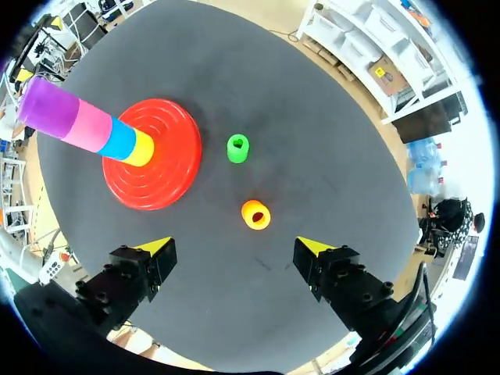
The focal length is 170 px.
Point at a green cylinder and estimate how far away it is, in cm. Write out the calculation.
Location: (236, 148)
Opposite edges: (226, 148), (248, 148)
Apparent span = 248 − 226 = 22 px
True span ≈ 2.4 cm
Depth = focal length × true span / apparent span = 170 × 2.4 / 22 = 18.5 cm
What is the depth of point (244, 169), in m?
0.23
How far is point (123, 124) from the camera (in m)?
0.14
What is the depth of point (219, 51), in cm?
23.4
